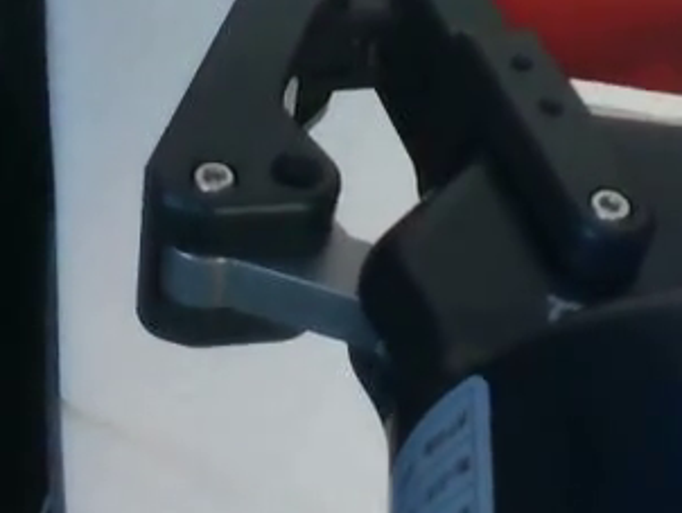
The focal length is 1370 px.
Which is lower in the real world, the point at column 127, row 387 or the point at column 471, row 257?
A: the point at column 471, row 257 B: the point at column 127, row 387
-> B
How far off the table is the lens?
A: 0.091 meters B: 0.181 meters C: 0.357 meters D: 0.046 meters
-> C
